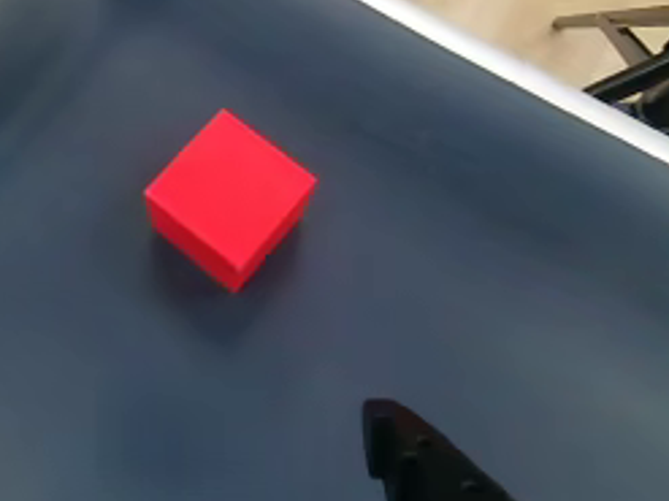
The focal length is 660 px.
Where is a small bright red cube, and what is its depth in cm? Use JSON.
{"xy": [231, 190], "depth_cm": 15.7}
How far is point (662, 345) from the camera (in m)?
0.177
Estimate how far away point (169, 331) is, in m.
0.173
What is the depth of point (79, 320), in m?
0.173
